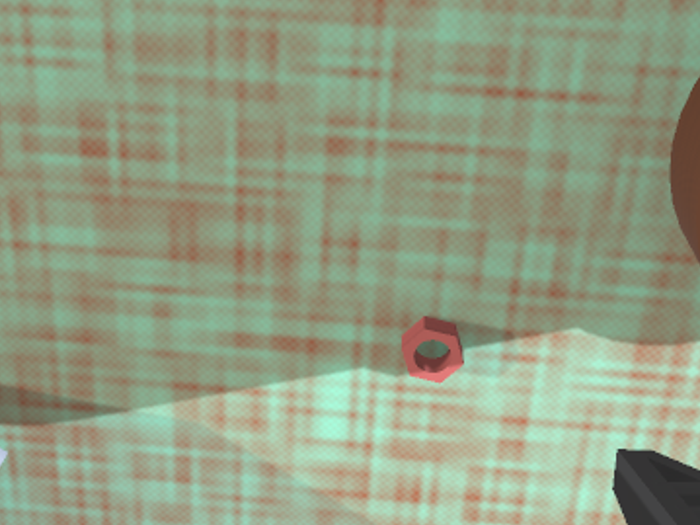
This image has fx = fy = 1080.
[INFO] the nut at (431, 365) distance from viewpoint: 19 cm
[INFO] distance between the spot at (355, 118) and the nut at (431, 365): 5 cm
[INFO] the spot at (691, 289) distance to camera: 18 cm
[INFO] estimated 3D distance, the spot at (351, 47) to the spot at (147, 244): 5 cm
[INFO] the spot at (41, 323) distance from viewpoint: 19 cm
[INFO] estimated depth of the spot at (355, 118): 17 cm
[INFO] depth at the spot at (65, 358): 20 cm
